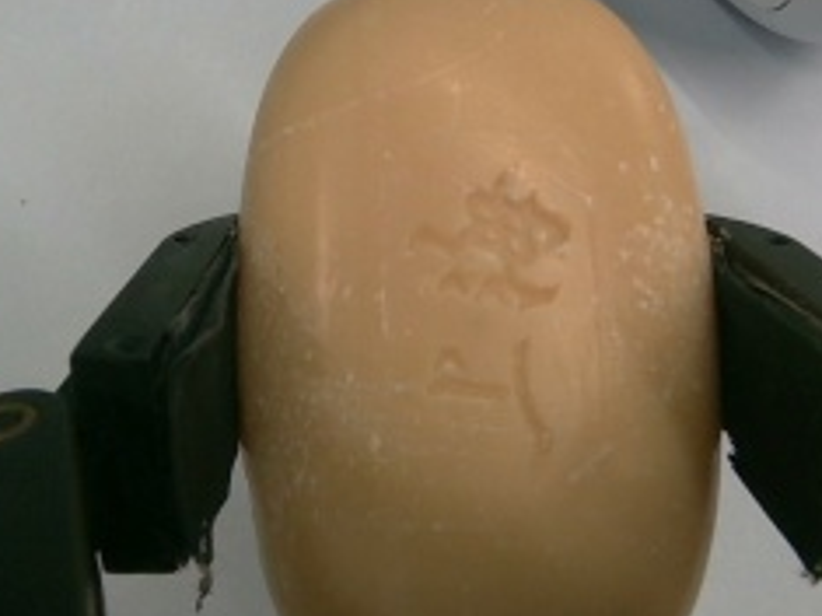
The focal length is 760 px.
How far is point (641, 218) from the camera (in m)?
0.074
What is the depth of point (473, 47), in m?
0.077
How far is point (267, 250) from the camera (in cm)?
7.6
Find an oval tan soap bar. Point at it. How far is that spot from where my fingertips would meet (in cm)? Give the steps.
Where the fingertips would meet: at (468, 271), depth ≈ 11.2 cm
Oval tan soap bar: at (477, 372), depth ≈ 6.9 cm
Forward = object depth - fingertip depth = 6.9 - 11.2 = -4.3 cm
Right of the fingertips ≈ -0.3 cm
Down from the fingertips ≈ 0.7 cm
Distance = √(forward² + right² + down²) = √((-4.3)² + (-0.3)² + 0.7²) = 4.4 cm
